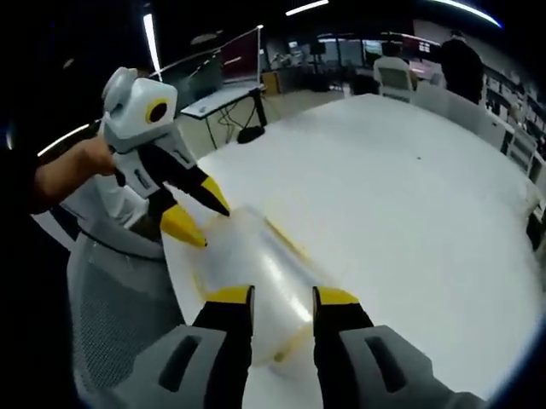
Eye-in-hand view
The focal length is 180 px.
| the spot at <252, 187> distance from viewpoint | 0.37 meters |
| further back: the spot at <206, 101> or the spot at <239, 117> | the spot at <239, 117> |
| the spot at <206, 101> / the spot at <239, 117> distance | 2.40 meters |
| depth order the spot at <266, 123> vs the spot at <357, 141> - farther | the spot at <266, 123> |
| excess range of the spot at <186, 87> relative to the spot at <263, 356> | 3.50 meters |
